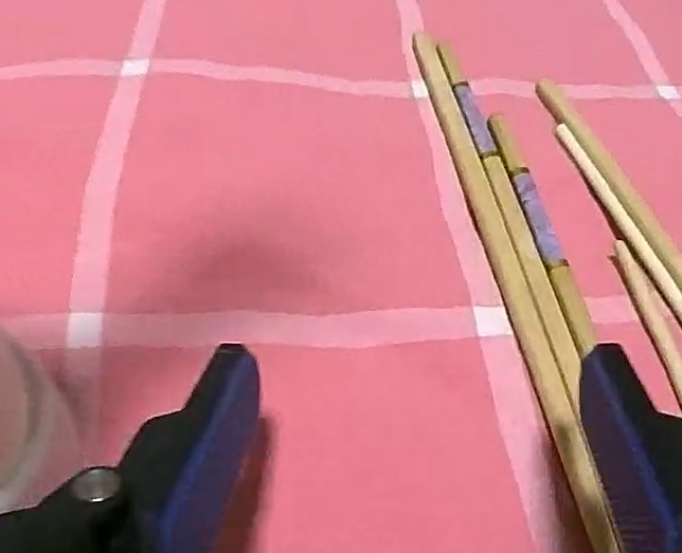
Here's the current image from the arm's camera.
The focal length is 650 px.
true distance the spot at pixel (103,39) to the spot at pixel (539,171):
7 inches
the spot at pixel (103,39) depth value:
9 inches
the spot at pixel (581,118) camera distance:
9 inches
